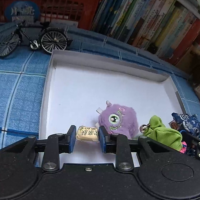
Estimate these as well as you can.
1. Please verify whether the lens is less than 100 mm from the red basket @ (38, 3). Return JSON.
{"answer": false}
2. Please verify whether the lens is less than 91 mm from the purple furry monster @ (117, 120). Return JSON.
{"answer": false}
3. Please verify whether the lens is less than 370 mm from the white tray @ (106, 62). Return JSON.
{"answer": true}
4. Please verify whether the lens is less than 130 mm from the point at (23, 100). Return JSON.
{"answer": false}
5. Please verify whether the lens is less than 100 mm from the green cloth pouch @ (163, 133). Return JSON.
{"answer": false}
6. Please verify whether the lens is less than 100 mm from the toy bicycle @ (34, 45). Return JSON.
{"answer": false}
